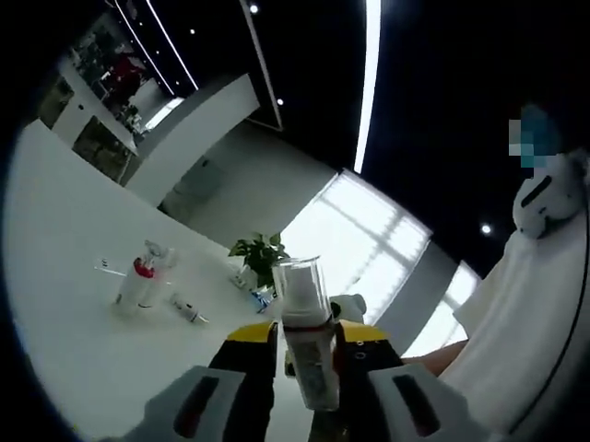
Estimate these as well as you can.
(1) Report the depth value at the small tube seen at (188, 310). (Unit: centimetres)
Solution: 41.9
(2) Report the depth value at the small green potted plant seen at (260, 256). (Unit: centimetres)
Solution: 105.0
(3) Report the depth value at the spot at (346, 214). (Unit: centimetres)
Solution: 269.7
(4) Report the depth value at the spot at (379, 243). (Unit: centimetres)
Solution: 251.9
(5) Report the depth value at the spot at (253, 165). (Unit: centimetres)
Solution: 303.1
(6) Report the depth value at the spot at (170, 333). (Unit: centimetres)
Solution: 31.1
